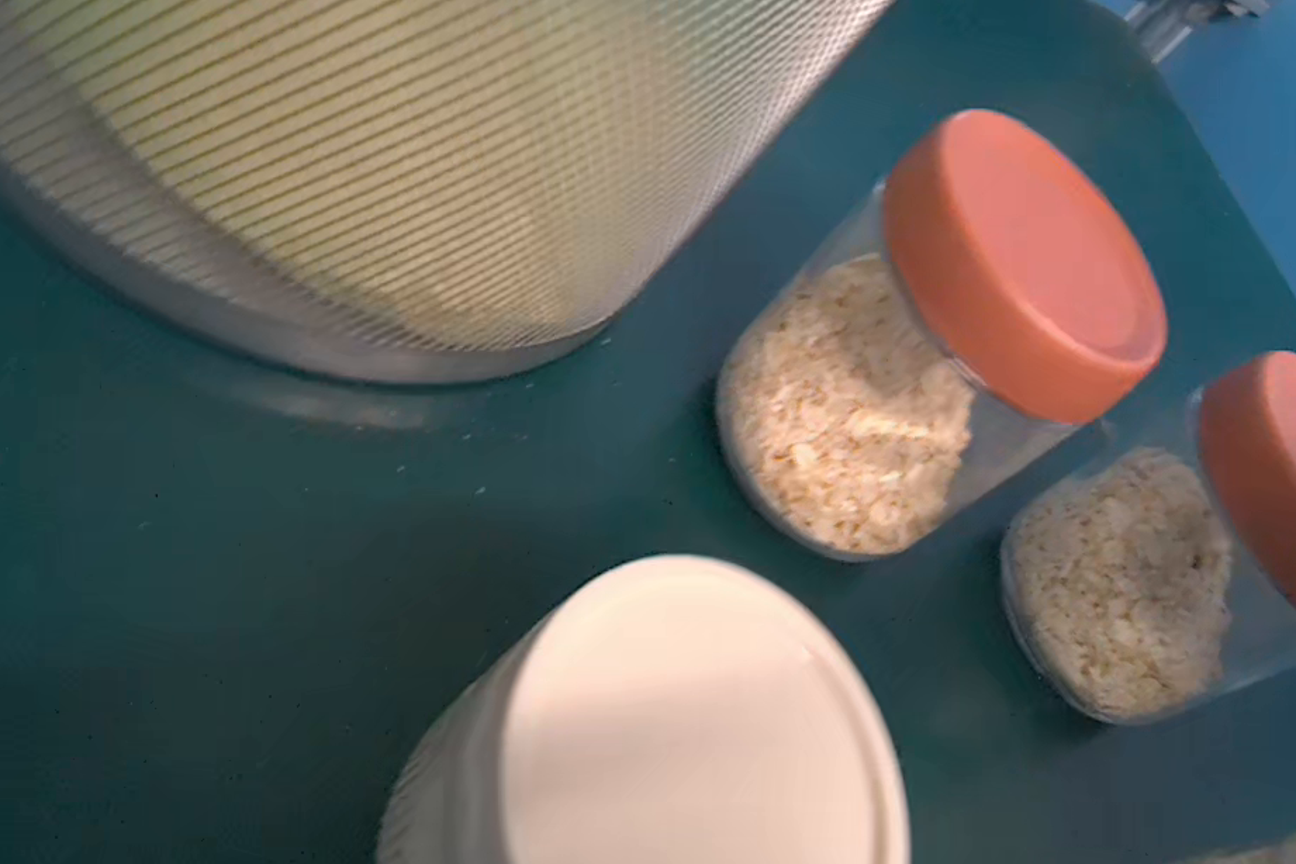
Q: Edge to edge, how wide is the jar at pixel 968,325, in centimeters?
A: 7.7 cm
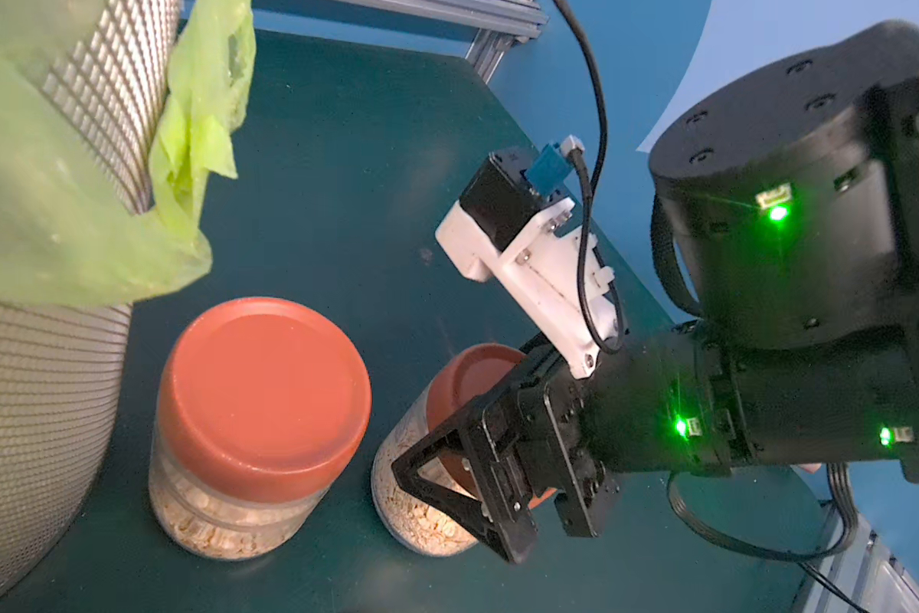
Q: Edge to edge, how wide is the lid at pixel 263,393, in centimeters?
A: 7.5 cm
